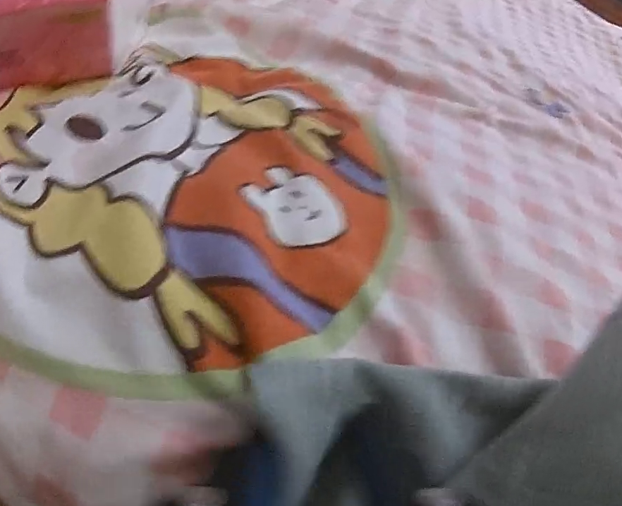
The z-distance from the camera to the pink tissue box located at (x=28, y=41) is 19.7 cm.
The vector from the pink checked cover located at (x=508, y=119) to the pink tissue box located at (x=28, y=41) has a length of 34.7 cm.
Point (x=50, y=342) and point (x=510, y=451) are 14.3 cm apart.
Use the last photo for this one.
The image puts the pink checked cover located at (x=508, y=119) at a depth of 31.5 cm.
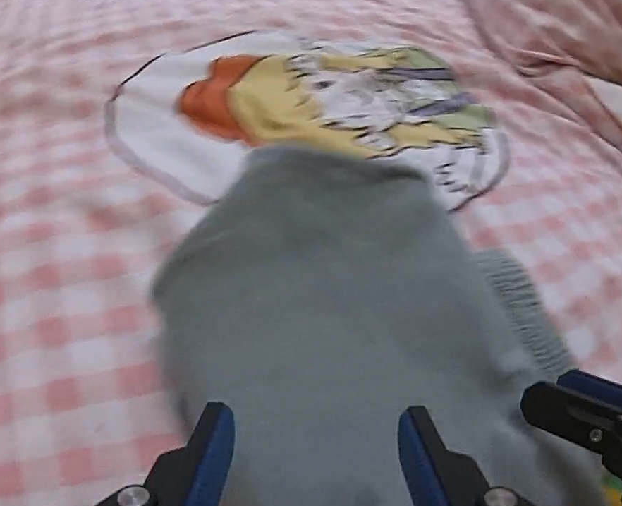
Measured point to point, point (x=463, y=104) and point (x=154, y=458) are 38.9 cm apart.
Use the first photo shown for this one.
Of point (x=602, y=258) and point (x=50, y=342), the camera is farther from point (x=602, y=258).
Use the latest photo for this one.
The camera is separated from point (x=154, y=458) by 15.9 cm.
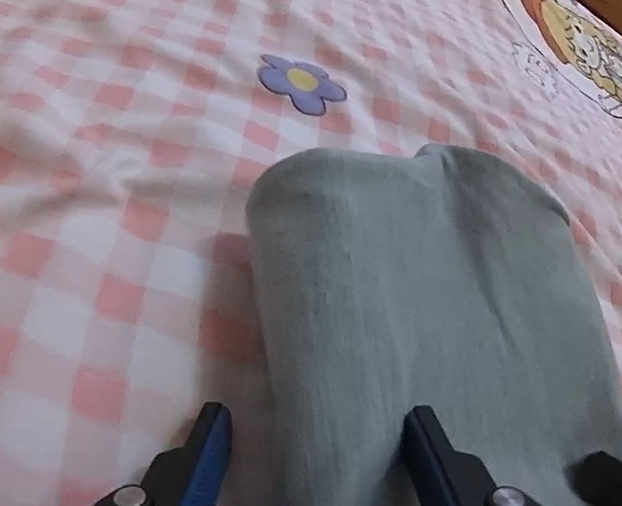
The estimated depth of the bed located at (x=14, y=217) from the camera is 13.0 cm.
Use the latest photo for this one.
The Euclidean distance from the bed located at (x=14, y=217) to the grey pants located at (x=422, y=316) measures 14.5 cm.
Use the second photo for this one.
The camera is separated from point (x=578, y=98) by 41.9 cm.
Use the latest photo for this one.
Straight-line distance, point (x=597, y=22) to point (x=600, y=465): 84.8 cm.
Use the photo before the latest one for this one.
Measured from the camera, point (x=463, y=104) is 38.7 cm away.
